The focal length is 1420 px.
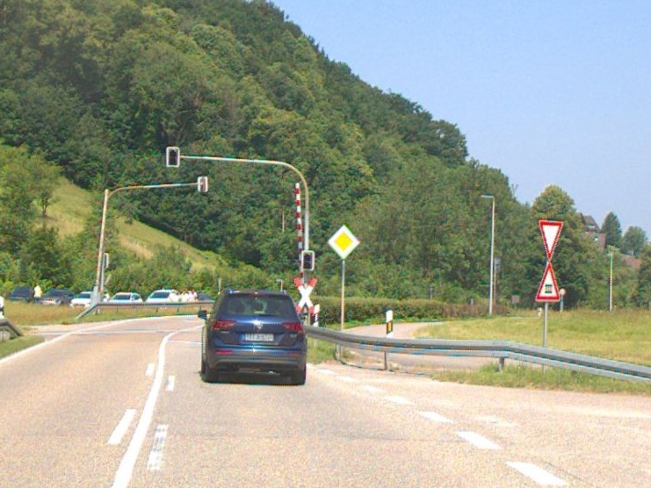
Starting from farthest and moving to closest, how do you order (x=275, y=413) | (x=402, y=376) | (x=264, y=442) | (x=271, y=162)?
(x=271, y=162)
(x=402, y=376)
(x=275, y=413)
(x=264, y=442)

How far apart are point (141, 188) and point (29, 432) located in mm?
49695

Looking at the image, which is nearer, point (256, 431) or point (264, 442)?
point (264, 442)

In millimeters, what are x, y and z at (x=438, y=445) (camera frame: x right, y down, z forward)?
(1226, 2077, 15308)

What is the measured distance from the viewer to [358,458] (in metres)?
13.8

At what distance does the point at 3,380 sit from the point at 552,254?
35.1 ft

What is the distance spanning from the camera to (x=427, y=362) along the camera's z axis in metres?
32.2

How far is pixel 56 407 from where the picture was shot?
18.9 metres

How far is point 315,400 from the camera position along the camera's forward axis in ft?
69.9

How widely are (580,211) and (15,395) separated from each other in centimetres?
1205

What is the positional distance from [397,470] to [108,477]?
266cm

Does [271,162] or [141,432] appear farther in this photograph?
[271,162]

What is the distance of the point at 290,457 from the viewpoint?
1379 centimetres

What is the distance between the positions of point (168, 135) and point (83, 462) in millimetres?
36141

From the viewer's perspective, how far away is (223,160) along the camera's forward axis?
48.9 meters

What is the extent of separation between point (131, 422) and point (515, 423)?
5074mm

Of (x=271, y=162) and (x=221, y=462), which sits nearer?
(x=221, y=462)

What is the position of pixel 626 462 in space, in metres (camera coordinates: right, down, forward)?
(3.03, 2.11, 14.27)

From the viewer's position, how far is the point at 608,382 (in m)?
25.7

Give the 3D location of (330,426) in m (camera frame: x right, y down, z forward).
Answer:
(0.06, 2.12, 17.25)

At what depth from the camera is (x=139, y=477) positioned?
1214cm

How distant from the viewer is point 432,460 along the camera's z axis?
13.8m

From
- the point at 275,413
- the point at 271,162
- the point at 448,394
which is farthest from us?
the point at 271,162
